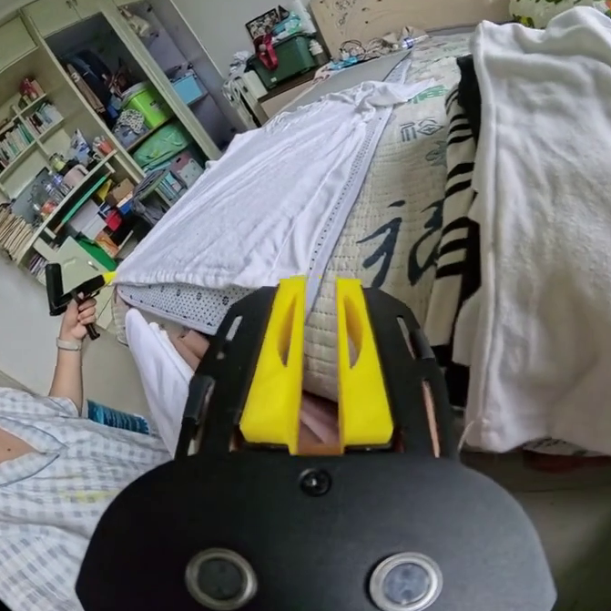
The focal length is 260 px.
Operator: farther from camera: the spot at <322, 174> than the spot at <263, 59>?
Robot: No
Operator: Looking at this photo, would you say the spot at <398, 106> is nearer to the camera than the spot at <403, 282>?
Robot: No
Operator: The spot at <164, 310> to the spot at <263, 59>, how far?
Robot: 291.4cm
